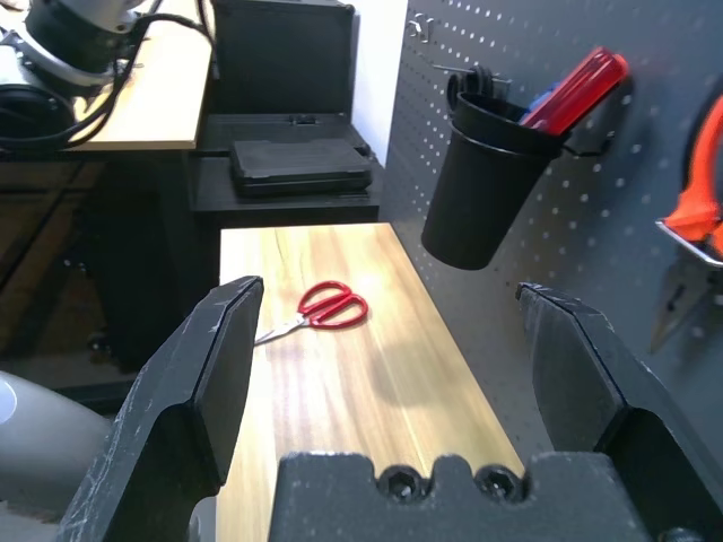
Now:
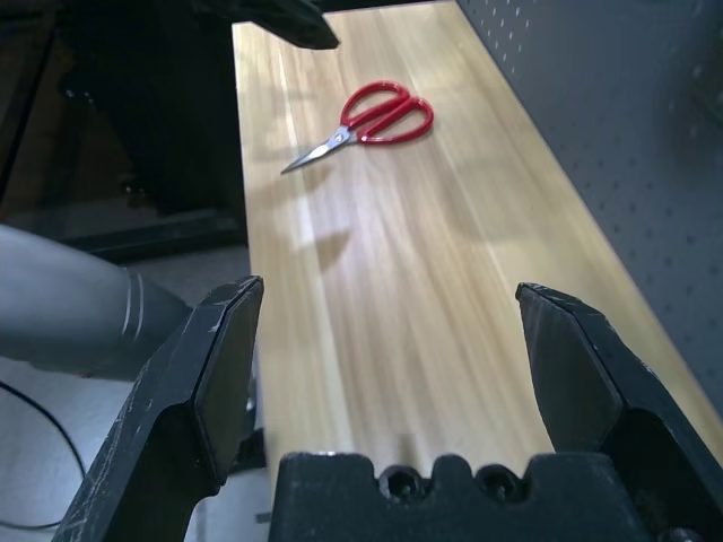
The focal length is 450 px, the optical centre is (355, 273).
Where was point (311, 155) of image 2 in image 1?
[273, 333]
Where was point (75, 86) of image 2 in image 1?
[73, 258]
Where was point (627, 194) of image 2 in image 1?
[498, 374]
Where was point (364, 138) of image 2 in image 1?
[314, 322]
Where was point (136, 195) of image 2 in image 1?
[102, 352]
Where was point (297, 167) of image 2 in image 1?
[262, 342]
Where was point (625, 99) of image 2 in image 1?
[489, 310]
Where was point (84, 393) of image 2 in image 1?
out of view
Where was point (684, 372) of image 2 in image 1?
hidden
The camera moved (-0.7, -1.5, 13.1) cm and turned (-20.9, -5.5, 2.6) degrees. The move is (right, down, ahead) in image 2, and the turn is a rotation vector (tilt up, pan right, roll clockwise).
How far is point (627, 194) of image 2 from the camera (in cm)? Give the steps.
Same point in image 1: (498, 374)
Lens distortion: small
Without the rotation = (498, 374) rotated by (20.9, 5.5, -2.6) degrees = (546, 201)
Disparity in x = 546 - 627 = -81 px
Pixels from centre = 546 - 355 = 191 px
Depth = (focal length × move right - pixels from centre × move ahead) / disparity = (450 × (-0.7) - 191 × 13.1) / (-81) = (-315 - 2502.1) / (-81) = -2817.1 / (-81) = 34.8 cm
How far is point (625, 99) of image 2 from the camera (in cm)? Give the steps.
Same point in image 1: (489, 310)
Lens distortion: small
Without the rotation = (489, 310) rotated by (20.9, 5.5, -2.6) degrees = (542, 133)
Disparity in x = 542 - 625 = -83 px
Pixels from centre = 542 - 355 = 187 px
Depth = (focal length × move right - pixels from centre × move ahead) / disparity = (450 × (-0.7) - 187 × 13.1) / (-83) = (-315 - 2449.7) / (-83) = -2764.7 / (-83) = 33.3 cm
